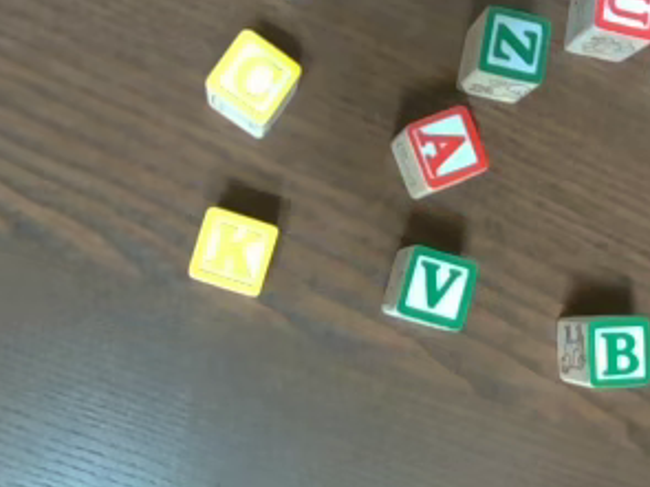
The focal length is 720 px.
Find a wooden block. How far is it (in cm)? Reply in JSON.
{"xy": [510, 34], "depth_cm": 30.9}
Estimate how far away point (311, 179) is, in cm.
32.7
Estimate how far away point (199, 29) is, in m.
0.32
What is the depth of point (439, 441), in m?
0.33
